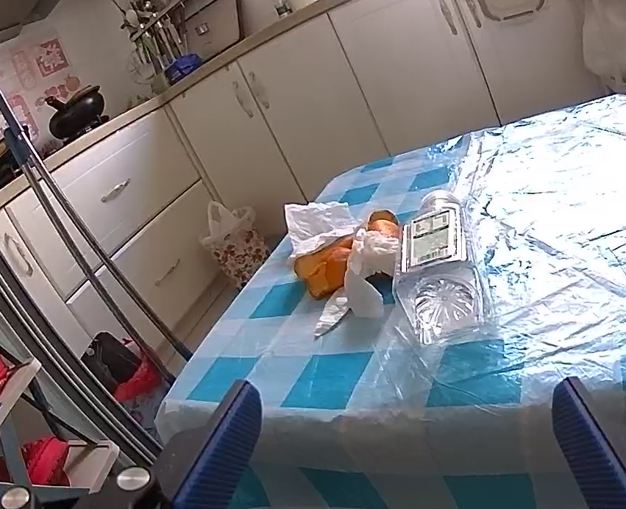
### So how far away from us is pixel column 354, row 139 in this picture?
145 centimeters.

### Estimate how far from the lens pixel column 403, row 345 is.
31 centimeters.

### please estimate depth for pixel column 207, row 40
185 centimeters.

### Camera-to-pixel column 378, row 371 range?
29 centimeters.

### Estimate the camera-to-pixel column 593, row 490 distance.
7 centimeters.

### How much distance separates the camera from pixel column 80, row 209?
129 centimeters.

